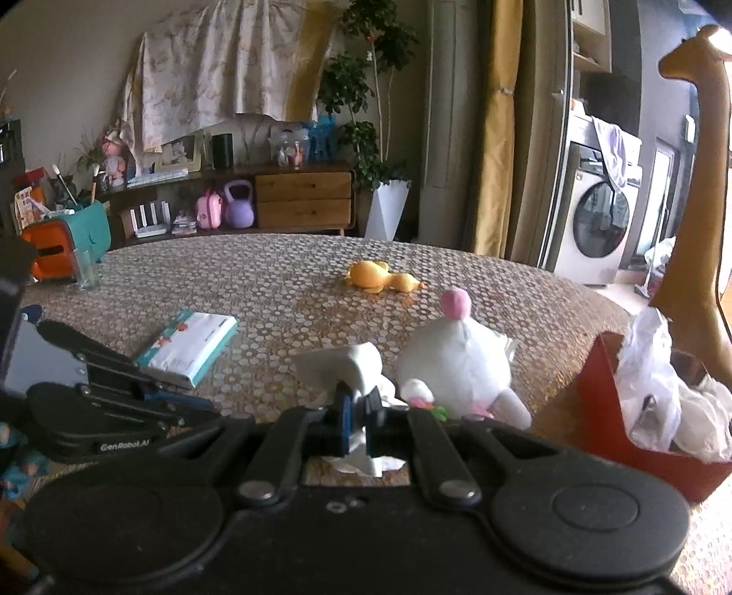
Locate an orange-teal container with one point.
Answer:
(63, 247)

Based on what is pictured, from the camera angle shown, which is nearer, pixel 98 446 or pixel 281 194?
pixel 98 446

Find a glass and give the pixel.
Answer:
(87, 270)

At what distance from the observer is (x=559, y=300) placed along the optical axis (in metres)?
0.505

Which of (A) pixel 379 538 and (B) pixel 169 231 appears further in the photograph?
(B) pixel 169 231

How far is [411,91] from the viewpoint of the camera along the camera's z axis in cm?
155.3

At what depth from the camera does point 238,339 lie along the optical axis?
394 millimetres

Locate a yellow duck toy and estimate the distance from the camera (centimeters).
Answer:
(379, 277), 49.6 centimeters

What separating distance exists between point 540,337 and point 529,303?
3.69 inches

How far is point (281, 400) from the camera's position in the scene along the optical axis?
1.028 feet

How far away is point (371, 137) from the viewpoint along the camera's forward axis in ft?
5.472

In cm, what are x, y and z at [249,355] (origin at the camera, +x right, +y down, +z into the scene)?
(-12.5, 5.0, 36.8)

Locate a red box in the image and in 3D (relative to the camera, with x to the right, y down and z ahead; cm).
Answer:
[613, 412], at (21.8, 8.6, 22.3)

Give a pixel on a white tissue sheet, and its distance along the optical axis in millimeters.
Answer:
[347, 366], 136 millimeters

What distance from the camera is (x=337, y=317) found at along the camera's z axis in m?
0.443

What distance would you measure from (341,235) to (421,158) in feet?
2.076

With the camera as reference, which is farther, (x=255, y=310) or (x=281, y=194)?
(x=281, y=194)

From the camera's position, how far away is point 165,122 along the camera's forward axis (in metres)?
1.496

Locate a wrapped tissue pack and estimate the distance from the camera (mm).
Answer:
(187, 345), 341 mm

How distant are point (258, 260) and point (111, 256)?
39.3 centimetres

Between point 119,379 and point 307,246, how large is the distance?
499 millimetres

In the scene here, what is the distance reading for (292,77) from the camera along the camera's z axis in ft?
4.928

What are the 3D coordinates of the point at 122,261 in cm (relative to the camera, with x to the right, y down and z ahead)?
(-51.6, -10.9, 60.1)
